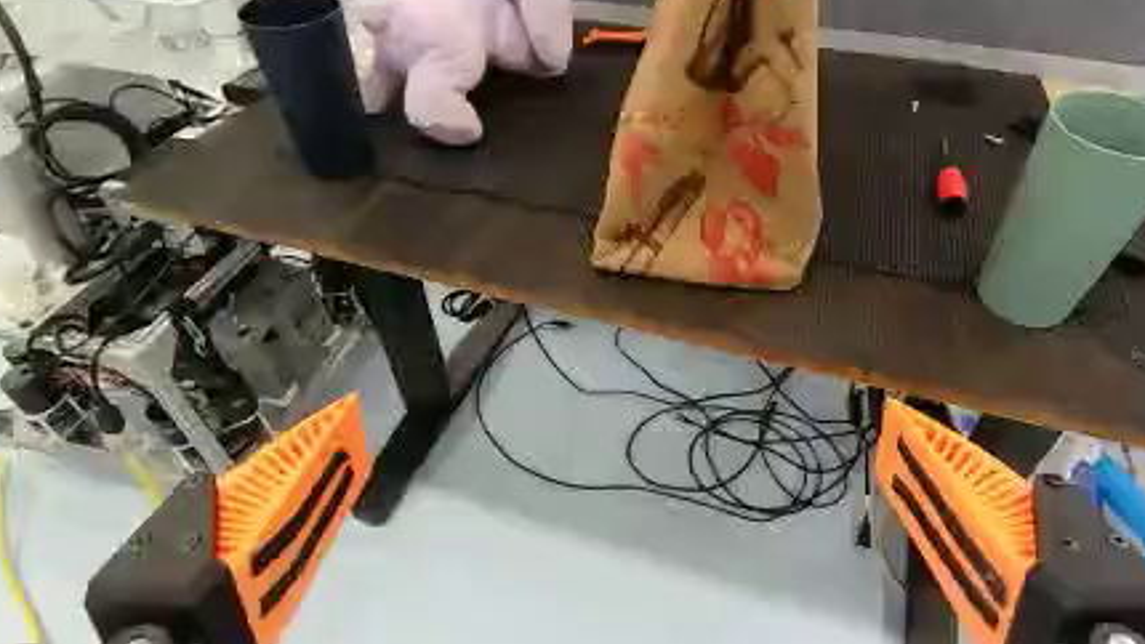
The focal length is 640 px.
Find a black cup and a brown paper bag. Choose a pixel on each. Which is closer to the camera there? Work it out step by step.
Black cup: pixel (318, 49), depth ~ 56.3 cm
Brown paper bag: pixel (714, 153), depth ~ 50.1 cm
Depths: 50.1 < 56.3
Closer: brown paper bag
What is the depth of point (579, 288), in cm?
53.1
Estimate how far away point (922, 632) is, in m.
0.875
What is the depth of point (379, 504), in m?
1.044
